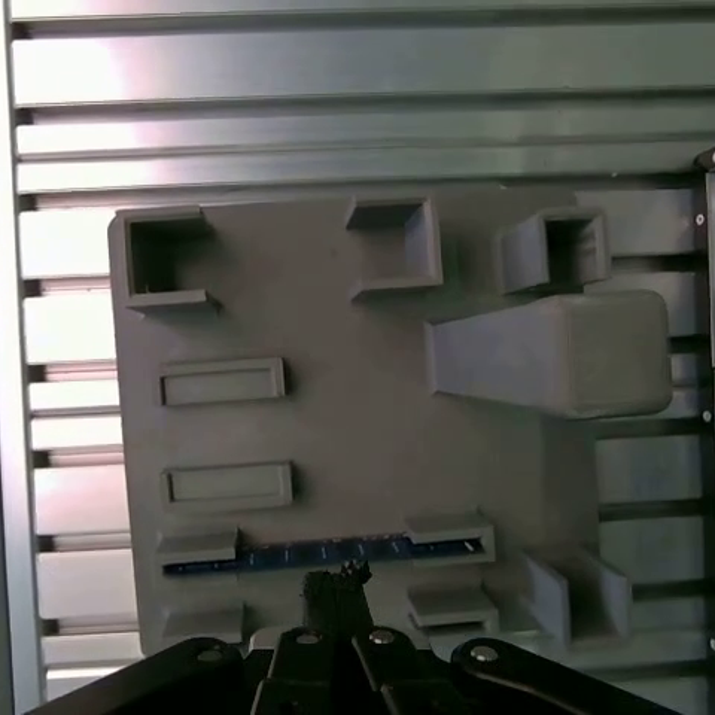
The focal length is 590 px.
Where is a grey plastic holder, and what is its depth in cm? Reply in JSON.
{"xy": [574, 249], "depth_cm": 24.8}
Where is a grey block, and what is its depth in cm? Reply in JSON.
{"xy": [568, 356], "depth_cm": 13.3}
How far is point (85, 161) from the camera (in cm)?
27.2
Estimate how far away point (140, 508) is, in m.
0.268
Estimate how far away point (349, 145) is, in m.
0.274
